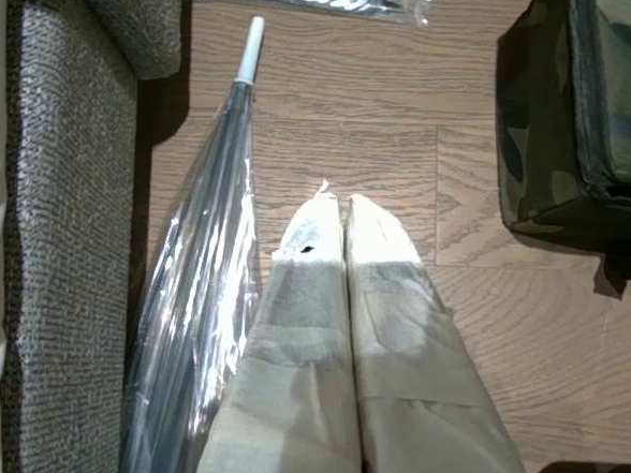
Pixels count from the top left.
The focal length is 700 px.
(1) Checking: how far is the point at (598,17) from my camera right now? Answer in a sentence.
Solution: Its depth is about 0.487 meters.
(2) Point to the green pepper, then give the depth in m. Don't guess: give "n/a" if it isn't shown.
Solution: n/a
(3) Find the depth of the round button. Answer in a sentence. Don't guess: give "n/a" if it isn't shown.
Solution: n/a
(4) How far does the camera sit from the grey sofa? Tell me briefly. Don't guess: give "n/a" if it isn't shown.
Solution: Approximately 0.363 meters.
